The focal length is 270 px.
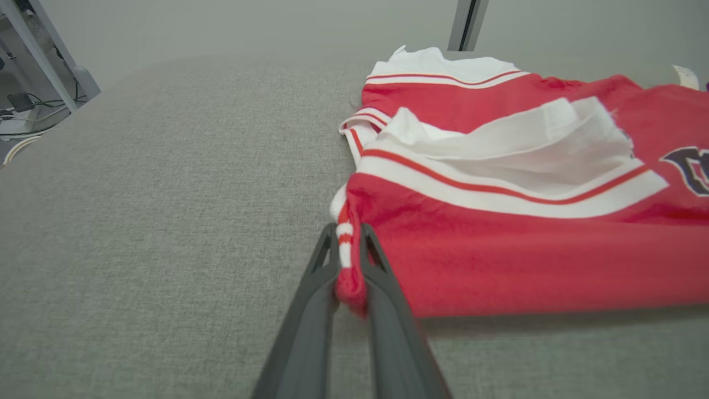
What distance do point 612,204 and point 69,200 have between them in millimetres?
316

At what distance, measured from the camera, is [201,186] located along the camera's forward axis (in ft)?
0.552

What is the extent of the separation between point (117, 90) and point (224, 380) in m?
0.349

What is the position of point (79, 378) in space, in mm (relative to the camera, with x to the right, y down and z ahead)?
(-109, 66, 100)

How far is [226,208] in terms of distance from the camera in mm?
156

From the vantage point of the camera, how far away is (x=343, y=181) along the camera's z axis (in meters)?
0.168

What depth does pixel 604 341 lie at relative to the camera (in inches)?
4.12

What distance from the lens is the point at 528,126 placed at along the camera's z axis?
13.8 centimetres

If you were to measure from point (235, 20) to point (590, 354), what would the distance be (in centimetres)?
79.5

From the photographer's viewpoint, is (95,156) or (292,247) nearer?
(292,247)

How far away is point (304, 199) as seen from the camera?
0.160m

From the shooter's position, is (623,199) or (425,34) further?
(425,34)

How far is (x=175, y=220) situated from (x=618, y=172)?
0.792 feet

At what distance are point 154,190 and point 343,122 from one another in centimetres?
13.3

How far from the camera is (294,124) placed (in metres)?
0.211

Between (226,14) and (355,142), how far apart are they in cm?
64.7

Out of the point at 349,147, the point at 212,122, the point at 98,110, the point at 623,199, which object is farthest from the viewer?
the point at 98,110

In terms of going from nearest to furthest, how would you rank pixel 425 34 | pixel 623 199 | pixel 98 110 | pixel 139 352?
pixel 139 352 → pixel 623 199 → pixel 98 110 → pixel 425 34

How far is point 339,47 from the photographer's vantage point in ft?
2.119

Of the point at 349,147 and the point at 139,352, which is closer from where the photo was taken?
the point at 139,352

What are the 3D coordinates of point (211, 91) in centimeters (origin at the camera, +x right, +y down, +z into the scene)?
(-14.0, -11.9, 26.1)

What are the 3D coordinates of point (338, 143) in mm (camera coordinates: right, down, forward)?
(-12, -49, 193)

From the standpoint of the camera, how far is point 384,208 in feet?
0.397
